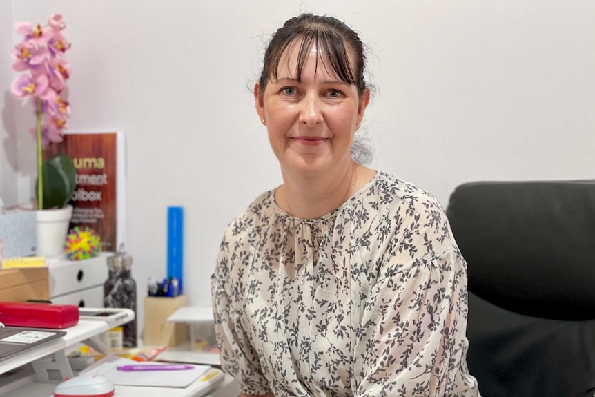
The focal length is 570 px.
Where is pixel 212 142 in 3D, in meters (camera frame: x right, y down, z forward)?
(-0.26, -0.17, 1.78)

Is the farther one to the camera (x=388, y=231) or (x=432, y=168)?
(x=432, y=168)

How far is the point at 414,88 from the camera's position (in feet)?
5.18

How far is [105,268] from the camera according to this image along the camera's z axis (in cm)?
184

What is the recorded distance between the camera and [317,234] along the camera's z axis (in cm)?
118

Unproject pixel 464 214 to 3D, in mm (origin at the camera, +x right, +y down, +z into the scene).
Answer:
(379, 36, 1302)

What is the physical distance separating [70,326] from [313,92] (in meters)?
0.77

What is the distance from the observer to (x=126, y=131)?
6.16 feet

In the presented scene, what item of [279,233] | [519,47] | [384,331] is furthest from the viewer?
[519,47]

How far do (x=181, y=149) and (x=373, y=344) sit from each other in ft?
3.34

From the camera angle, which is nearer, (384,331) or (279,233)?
(384,331)

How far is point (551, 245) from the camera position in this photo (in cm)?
117

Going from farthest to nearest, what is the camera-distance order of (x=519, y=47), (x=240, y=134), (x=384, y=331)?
1. (x=240, y=134)
2. (x=519, y=47)
3. (x=384, y=331)

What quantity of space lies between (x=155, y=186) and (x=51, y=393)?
73cm

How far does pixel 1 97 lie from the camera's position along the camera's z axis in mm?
1897

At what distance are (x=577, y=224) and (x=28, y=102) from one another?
1736 millimetres

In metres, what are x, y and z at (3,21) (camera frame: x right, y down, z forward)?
(-0.99, -0.60, 1.93)

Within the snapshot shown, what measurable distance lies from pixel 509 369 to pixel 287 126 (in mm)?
682

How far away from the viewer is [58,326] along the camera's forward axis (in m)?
1.27

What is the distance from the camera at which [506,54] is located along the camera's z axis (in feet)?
4.92

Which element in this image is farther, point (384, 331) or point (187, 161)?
point (187, 161)

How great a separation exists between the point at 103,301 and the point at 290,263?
2.79 feet

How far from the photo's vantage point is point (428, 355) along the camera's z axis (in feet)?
3.27
